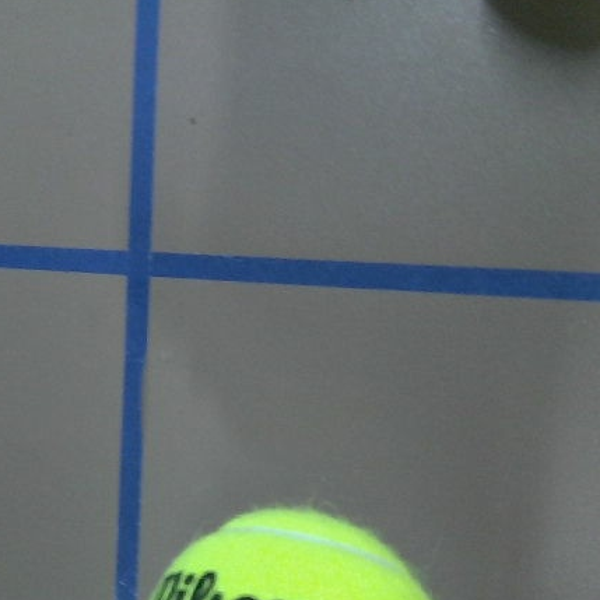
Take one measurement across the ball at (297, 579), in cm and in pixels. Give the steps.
Actual size ≈ 5.1 cm
Opposite edges: (161, 579), (417, 579)
Size in pixels = 417 - 161 = 256 px
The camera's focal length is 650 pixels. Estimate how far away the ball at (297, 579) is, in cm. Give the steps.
Depth = focal length · actual size / size in pixels = 650 · 5.1 / 256 = 12.9 cm
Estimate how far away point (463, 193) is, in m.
0.243
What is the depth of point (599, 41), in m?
0.230
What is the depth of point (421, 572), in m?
0.254
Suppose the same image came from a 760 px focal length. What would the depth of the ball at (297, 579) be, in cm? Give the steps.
Depth = focal length · actual size / size in pixels = 760 · 5.1 / 256 = 15.1 cm
